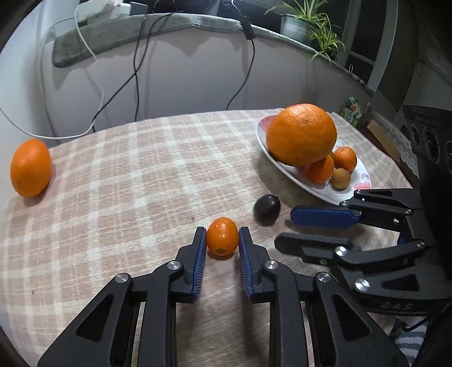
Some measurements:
1. What's the dark fruit at (267, 207)'s width? Measure in metres. Tell me briefly.
Around 0.024 m, I'd say.
2. Distance between the floral white plate at (325, 191) and the dark fruit at (267, 207) please
Measure in metres. Tell me briefly.
About 0.101 m apart.
3. Please tell me whether the floral white plate or the dark fruit at (267, 207) is farther from the camera. Answer in a sentence.
The floral white plate is further away.
